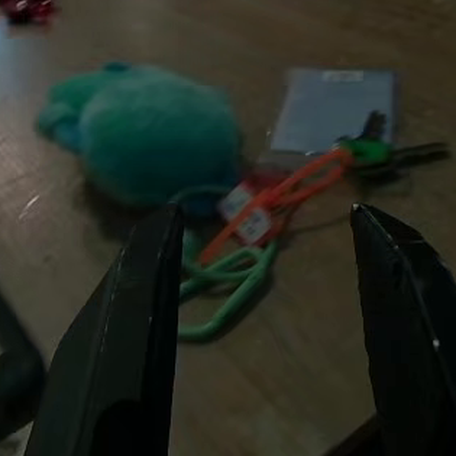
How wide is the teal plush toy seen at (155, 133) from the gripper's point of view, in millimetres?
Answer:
83 millimetres
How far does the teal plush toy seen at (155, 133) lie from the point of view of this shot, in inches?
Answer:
8.6 inches
